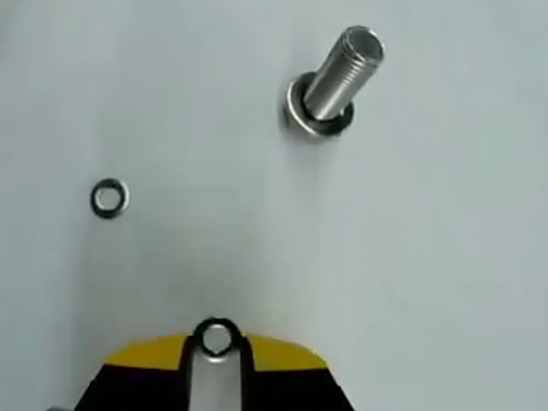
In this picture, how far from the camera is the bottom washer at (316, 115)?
15.2 cm.

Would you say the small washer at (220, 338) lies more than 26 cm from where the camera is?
No.

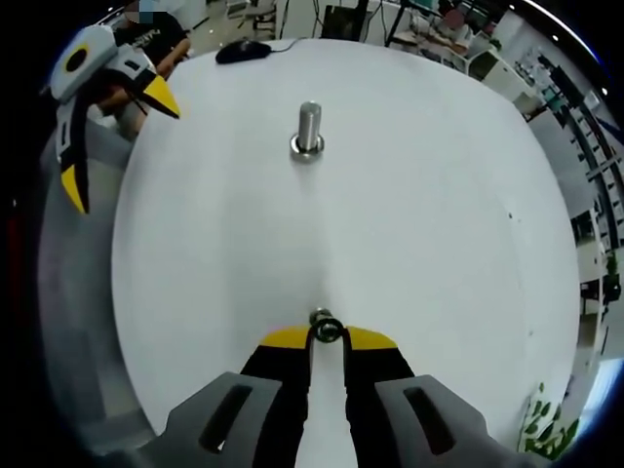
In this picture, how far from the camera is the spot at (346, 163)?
21.3 cm.

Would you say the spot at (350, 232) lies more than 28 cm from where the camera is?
No.

